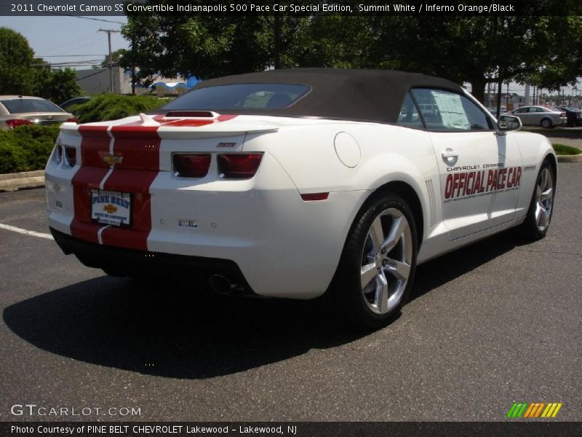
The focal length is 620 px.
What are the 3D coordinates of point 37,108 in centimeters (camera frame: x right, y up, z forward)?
(-547, 238, 1348)

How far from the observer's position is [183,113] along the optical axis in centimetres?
349

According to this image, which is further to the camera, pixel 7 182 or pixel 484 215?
pixel 7 182

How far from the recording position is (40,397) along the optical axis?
107 inches

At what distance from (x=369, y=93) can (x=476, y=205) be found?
4.01 feet

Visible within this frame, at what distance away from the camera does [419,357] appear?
10.3ft

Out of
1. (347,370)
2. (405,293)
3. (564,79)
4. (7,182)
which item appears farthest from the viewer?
(564,79)

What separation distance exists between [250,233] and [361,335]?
1007mm

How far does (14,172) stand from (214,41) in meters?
13.9

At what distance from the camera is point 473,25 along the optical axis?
21.6 metres

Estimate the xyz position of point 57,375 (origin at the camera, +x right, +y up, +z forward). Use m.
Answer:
(-1.10, -0.74, 2.94)

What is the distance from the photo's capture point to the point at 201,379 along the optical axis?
290cm

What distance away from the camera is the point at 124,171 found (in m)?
3.16

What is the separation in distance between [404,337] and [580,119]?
38.4 m

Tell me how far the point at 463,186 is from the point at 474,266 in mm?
973

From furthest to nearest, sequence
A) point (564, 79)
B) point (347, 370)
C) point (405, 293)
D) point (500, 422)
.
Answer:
point (564, 79)
point (405, 293)
point (347, 370)
point (500, 422)

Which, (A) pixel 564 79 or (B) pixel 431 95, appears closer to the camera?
(B) pixel 431 95

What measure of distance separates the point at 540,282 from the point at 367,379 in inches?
83.9

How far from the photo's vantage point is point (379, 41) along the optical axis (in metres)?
23.6

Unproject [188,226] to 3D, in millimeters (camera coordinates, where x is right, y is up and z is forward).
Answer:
(-484, -36, 2936)

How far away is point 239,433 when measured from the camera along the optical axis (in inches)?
95.8

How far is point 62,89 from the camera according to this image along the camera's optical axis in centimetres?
4138

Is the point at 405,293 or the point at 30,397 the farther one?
the point at 405,293
